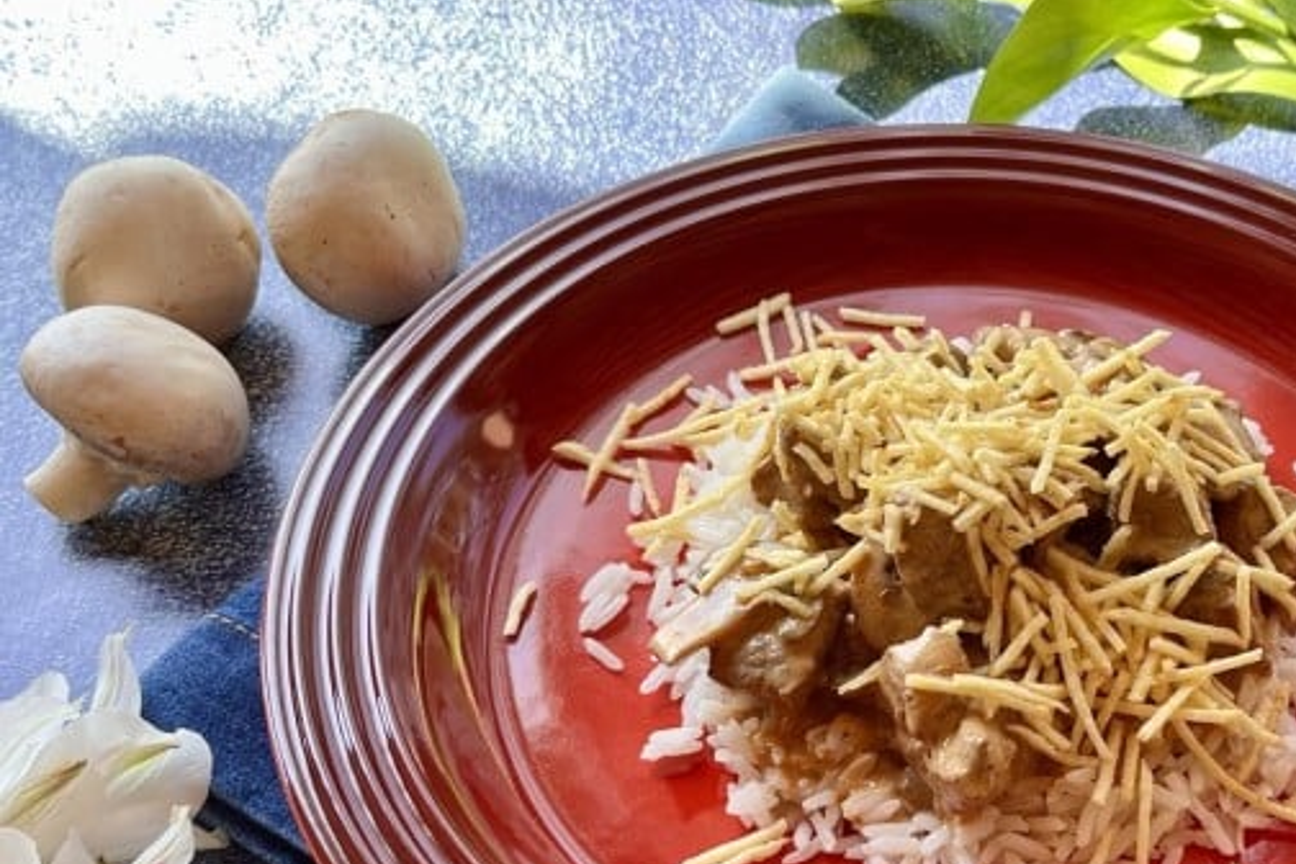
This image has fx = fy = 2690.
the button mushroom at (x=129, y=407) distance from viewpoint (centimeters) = 55
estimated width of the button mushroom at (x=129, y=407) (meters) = 0.04
